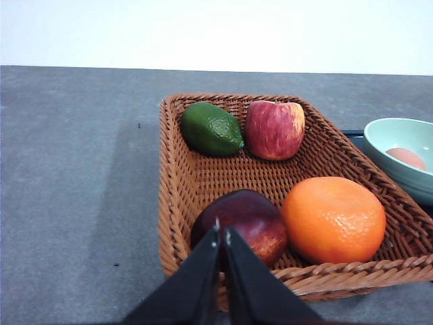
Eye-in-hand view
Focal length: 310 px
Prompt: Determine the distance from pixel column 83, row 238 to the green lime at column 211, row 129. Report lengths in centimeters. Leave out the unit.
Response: 16.9

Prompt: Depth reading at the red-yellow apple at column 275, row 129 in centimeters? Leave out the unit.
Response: 33.8

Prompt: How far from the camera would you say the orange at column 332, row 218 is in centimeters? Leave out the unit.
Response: 21.7

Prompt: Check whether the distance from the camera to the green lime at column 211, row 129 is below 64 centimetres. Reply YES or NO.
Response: YES.

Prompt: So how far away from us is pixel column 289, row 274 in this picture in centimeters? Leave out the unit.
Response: 17.3

